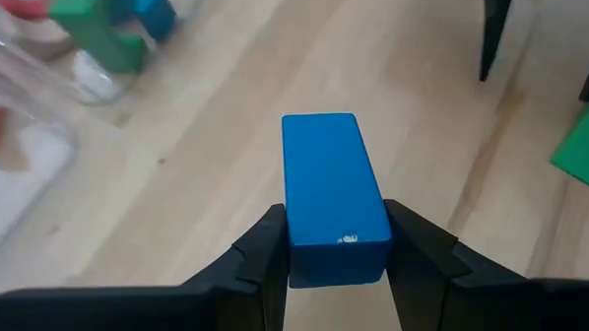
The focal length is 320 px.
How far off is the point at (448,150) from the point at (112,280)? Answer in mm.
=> The distance is about 238 mm.
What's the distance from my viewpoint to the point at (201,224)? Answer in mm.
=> Looks like 213 mm.
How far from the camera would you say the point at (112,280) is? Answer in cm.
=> 20.4 cm, roughly.
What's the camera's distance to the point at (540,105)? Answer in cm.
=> The point at (540,105) sits about 22.2 cm away.
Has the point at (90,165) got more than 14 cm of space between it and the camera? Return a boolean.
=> True
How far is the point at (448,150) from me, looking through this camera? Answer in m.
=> The depth is 0.216 m.
